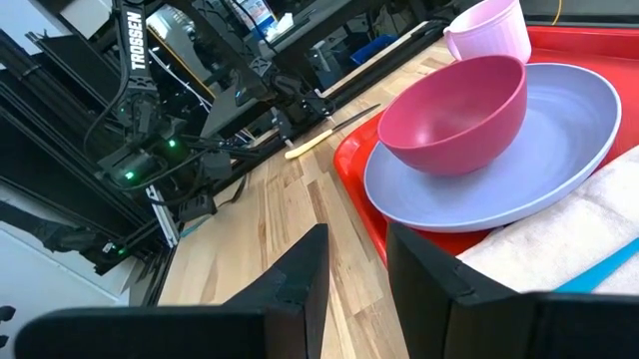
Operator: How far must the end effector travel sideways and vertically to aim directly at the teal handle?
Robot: 0.161 m to the right and 0.084 m down, then it's aligned.
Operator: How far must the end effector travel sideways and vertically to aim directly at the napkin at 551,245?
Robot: 0.159 m to the right and 0.075 m down, then it's aligned.
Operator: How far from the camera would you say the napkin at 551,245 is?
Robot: That's 0.242 m.
